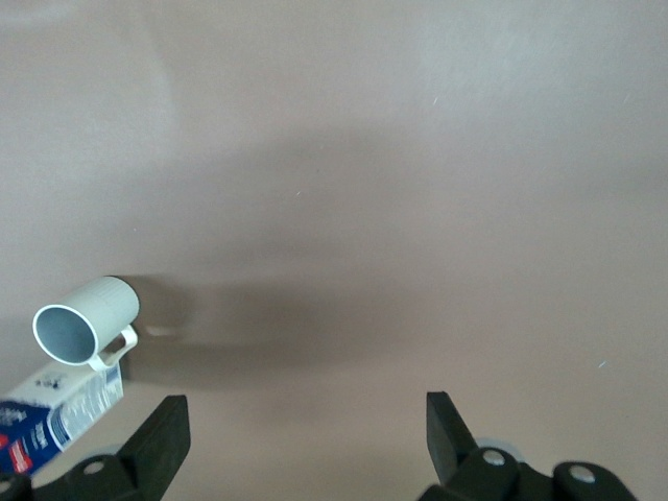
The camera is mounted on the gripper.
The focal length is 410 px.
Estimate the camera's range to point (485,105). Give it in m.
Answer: Roughly 0.426 m
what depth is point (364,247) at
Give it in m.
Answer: Roughly 0.497 m
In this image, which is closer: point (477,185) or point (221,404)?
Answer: Point (477,185)
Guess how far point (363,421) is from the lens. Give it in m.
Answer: Roughly 0.588 m
